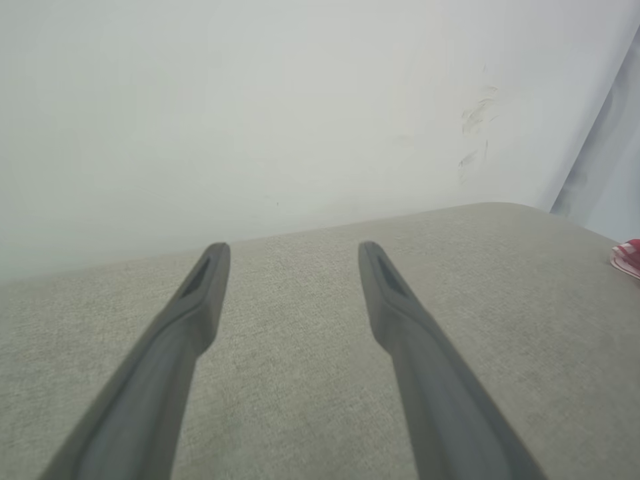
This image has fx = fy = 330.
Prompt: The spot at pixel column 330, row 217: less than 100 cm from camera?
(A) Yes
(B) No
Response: A

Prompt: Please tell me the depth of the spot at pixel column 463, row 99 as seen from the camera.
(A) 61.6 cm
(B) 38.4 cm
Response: A

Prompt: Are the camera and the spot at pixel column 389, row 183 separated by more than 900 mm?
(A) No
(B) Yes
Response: A

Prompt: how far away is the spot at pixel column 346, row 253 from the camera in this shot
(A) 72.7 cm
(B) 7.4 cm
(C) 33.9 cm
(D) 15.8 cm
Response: C

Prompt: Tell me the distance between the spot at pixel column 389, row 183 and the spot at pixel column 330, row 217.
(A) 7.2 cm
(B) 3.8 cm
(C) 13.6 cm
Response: C

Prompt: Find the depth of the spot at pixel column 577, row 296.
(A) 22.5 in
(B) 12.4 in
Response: B

